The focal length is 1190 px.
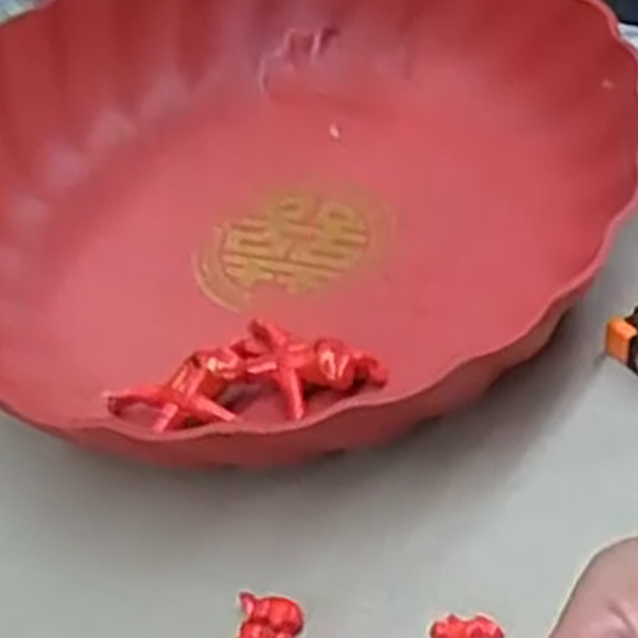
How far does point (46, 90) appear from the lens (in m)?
0.48

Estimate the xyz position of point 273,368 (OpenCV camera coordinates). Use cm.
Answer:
(-1.4, 1.6, 37.4)

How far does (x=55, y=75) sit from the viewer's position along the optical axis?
1.581ft

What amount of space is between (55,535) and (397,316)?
0.416 feet

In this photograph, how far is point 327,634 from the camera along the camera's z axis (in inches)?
12.36

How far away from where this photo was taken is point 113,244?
1.498 ft

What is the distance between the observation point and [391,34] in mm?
483

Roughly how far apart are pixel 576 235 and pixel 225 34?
17.7 cm

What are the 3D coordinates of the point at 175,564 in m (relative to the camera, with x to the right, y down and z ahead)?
(-0.040, 0.069, 0.335)

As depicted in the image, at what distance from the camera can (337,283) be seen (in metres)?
0.41

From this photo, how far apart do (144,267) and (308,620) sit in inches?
6.77

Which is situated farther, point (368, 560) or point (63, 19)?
point (63, 19)

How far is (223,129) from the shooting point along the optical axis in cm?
49.2

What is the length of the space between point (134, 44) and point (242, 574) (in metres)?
0.24

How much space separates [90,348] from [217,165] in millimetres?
103

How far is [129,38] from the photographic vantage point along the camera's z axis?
493 mm

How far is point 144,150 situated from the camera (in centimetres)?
48.5

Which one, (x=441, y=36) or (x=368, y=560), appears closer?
(x=368, y=560)

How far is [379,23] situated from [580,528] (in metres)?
0.24

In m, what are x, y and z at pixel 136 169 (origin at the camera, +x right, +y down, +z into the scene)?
(-0.068, -0.056, 0.481)
